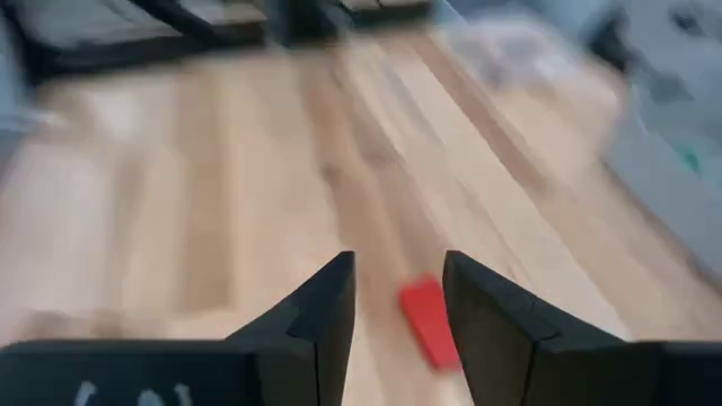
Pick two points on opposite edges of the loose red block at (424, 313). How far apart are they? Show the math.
Physical size ≈ 6.2 cm
Edge pixels: (417, 280), (438, 370)
Apparent size = √((438 − 417)² + (370 − 280)²) = 92 px
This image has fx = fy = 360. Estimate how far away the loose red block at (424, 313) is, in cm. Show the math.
Distance = focal length × physical size / apparent size = 360 × 6.2 / 92 = 24.3 cm
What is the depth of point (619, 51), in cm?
48.2
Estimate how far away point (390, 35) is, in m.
0.56
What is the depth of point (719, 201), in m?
0.25
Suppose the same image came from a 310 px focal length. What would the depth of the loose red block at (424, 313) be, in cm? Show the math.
Distance = focal length × physical size / apparent size = 310 × 6.2 / 92 = 20.9 cm
